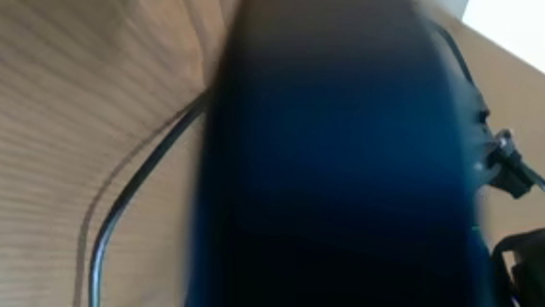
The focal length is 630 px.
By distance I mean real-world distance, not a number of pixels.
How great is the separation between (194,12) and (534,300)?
203 millimetres

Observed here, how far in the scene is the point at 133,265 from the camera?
0.357 m

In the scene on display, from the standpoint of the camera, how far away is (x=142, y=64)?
0.753 ft

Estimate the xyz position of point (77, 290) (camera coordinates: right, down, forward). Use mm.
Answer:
(-96, 68, 307)

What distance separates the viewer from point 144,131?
0.264 m

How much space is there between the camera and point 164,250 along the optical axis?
390 mm

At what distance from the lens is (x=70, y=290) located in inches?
11.69

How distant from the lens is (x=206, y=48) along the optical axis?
268 mm

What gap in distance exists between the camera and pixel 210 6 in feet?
0.811

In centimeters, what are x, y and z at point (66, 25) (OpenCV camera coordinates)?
(-5.7, -3.5, 18.0)

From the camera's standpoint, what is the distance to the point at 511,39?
2.933 ft

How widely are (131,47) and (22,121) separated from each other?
4.7 cm

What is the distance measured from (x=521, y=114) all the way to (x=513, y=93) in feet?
0.111

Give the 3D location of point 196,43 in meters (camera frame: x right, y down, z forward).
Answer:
(-0.030, -0.043, 0.257)

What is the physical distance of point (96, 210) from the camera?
269mm

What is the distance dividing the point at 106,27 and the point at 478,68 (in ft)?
2.641
